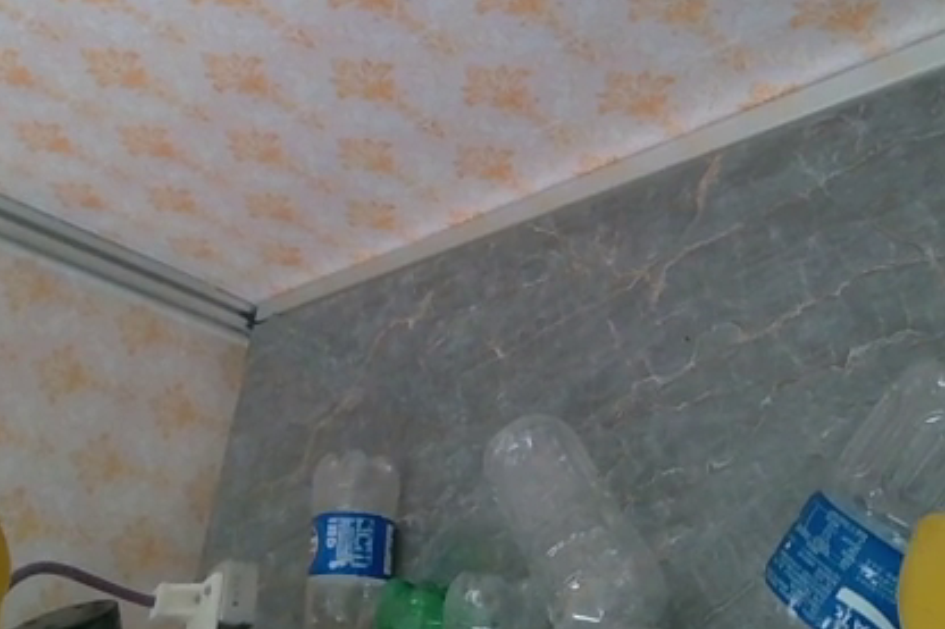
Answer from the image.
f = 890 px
sideways offset of the blue-capped bottle @ <941, 446> from fingertips:
19 cm to the right
the blue-capped bottle @ <941, 446> approach depth from the gripper tips:
21 cm
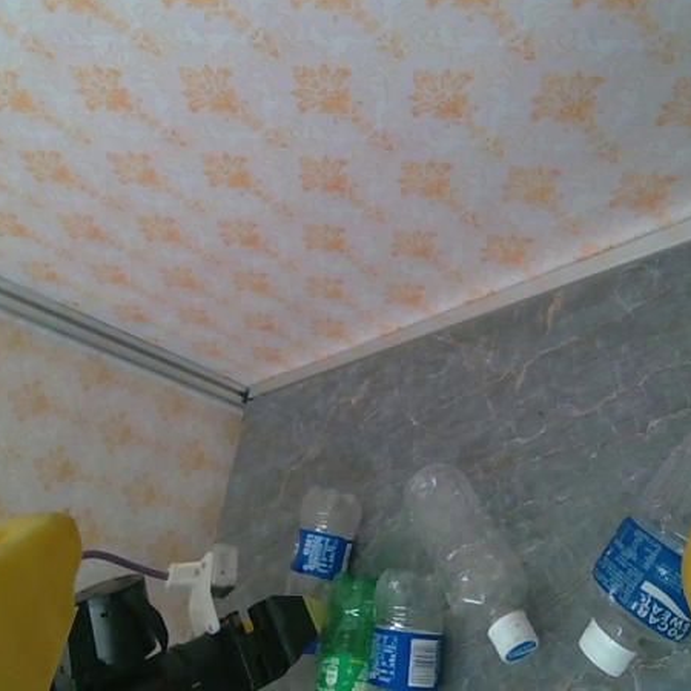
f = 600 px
sideways offset of the blue-capped bottle @ <409, 614> from fingertips:
2 cm to the right
the blue-capped bottle @ <409, 614> approach depth from the gripper tips:
26 cm
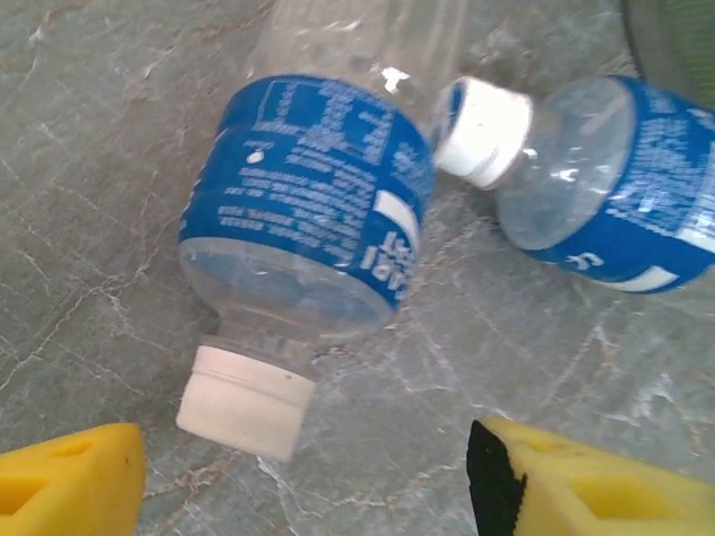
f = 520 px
the bottle @ <300, 225> approach depth from the gripper tips:
4 cm
